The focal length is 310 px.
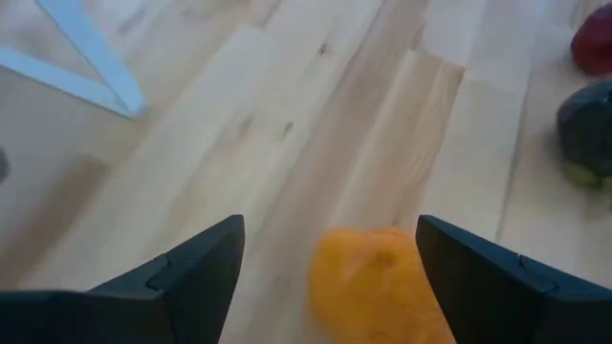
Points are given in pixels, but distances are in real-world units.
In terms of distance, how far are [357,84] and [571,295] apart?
18.8 cm

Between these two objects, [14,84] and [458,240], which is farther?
[14,84]

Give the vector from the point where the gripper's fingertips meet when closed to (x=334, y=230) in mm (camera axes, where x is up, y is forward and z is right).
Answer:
(-13, 66, 5)

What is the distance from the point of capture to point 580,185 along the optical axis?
187 millimetres

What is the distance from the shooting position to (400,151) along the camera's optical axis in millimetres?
199

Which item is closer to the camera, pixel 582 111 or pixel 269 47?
pixel 582 111

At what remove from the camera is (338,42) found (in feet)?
0.786

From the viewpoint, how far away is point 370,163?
195 millimetres

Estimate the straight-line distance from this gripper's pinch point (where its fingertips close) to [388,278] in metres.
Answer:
0.063

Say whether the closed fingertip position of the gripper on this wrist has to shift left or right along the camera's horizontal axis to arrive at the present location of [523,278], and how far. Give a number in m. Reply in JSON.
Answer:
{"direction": "right", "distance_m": 0.034}

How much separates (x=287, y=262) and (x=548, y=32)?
0.896 feet

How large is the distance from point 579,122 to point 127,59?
0.297 m

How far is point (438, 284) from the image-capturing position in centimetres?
9.2

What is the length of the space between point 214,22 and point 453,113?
0.646 ft

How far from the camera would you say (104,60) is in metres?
0.165

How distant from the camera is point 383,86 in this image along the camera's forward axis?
0.725 ft

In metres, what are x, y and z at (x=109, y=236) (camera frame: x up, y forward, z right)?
(-0.035, 0.174, -0.113)

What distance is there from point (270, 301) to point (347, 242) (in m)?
0.051

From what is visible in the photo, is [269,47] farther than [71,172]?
Yes

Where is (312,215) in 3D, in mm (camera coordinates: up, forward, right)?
(-24, 181, 2)

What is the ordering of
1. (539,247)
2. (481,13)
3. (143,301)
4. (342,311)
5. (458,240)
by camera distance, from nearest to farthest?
(143,301) → (458,240) → (342,311) → (539,247) → (481,13)

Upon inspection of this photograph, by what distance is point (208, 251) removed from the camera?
0.244 feet

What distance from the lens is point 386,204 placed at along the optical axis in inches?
7.22

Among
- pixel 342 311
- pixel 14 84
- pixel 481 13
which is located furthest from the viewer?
pixel 481 13

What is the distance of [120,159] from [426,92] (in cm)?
21.0

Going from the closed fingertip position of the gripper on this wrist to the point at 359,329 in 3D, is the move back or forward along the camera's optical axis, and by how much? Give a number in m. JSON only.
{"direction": "forward", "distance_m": 0.039}

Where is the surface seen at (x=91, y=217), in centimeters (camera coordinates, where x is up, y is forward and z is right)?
(-2.5, 17.9, -12.7)
